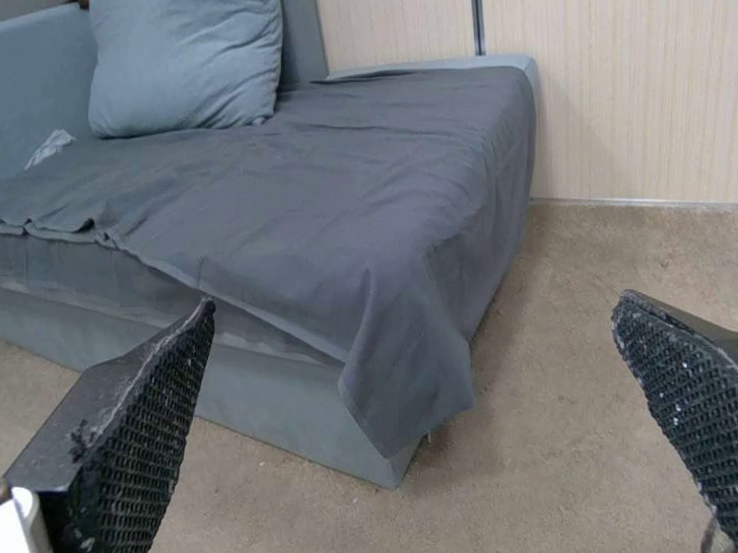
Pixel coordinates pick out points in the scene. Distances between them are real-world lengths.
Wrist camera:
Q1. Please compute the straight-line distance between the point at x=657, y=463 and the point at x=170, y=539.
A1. Approximately 68 centimeters.

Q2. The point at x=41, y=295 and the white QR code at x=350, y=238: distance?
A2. I can't tell, because I don't see any white QR code.

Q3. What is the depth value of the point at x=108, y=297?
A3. 80 centimeters or so.

